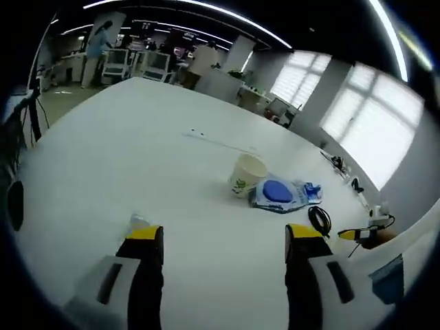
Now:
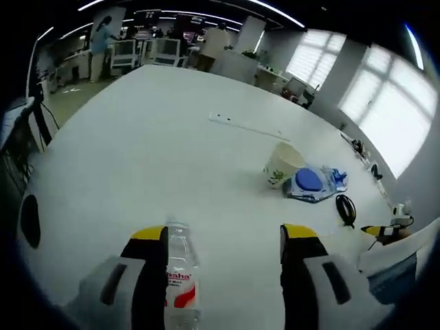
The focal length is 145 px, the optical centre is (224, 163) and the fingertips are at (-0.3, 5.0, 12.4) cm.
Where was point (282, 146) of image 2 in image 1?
[246, 158]
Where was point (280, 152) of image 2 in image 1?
[244, 163]
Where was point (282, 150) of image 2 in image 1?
[246, 162]
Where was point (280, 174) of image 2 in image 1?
[243, 183]
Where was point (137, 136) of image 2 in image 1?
[118, 143]
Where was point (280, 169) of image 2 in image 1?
[242, 178]
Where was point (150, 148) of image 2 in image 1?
[128, 154]
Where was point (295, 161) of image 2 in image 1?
[259, 172]
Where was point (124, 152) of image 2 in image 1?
[105, 156]
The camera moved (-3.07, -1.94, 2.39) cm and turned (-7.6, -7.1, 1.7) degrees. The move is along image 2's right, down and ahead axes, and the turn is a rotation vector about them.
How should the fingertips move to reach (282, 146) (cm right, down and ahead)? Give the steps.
Match in image 1: (246, 158)
Lens distortion: too large to triangulate
Depth ≈ 26.8 cm
Right of the camera ≈ 11.4 cm
Down from the camera ≈ -3.3 cm
Offset = (right, down, depth) − fingertips = (11.4, -3.3, 26.8) − (-0.3, 5.0, 12.4) = (11.7, -8.3, 14.4) cm
Is that point where the fingertips would close? no
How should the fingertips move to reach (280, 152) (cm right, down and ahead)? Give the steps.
Match in image 1: (244, 163)
Lens distortion: too large to triangulate
Depth ≈ 25.3 cm
Right of the camera ≈ 10.3 cm
Down from the camera ≈ -2.1 cm
Offset = (right, down, depth) − fingertips = (10.3, -2.1, 25.3) − (-0.3, 5.0, 12.4) = (10.6, -7.1, 12.9) cm
Is that point where the fingertips would close? no
